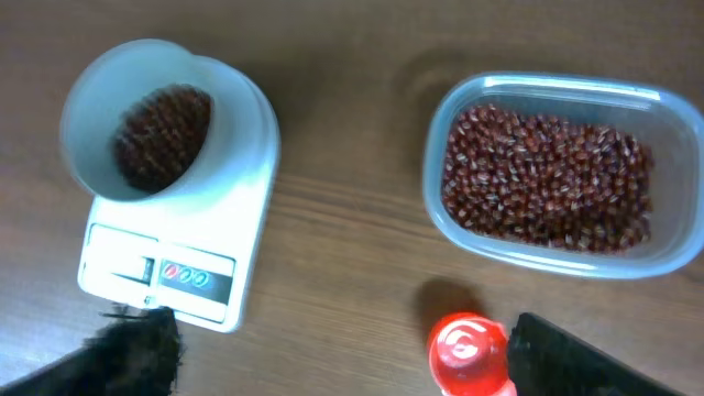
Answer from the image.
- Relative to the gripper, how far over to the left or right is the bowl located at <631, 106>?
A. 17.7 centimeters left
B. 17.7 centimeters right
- B
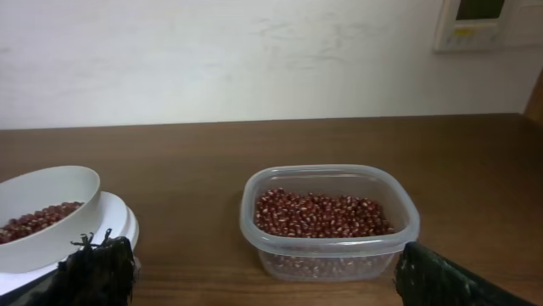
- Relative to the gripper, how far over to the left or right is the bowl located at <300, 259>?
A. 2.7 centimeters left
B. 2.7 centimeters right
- B
